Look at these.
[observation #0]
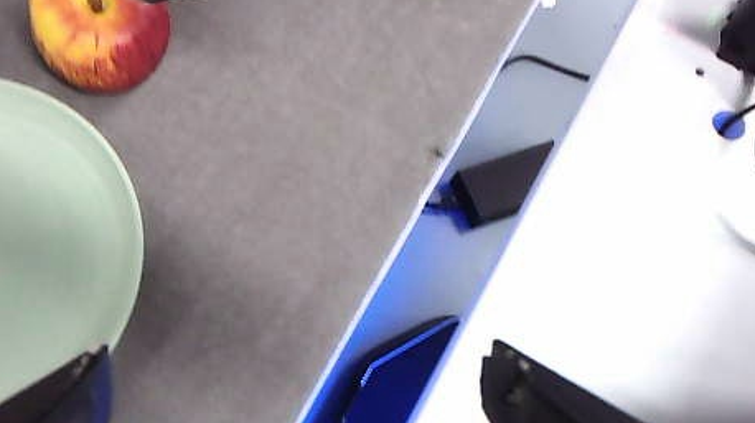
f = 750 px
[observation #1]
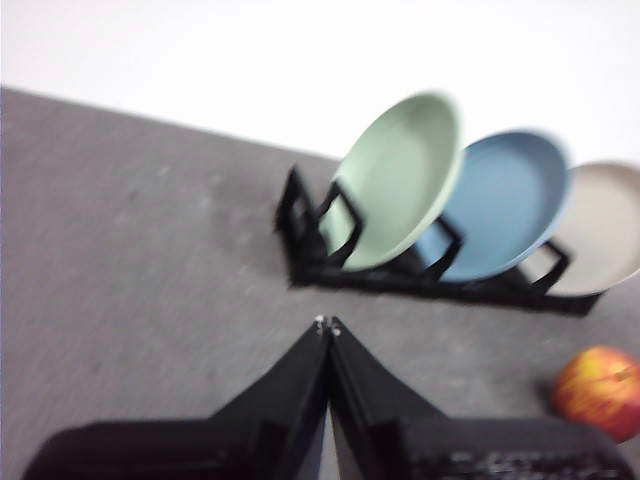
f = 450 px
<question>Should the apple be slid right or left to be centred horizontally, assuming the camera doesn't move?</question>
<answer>left</answer>
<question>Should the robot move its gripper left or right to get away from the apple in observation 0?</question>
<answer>right</answer>
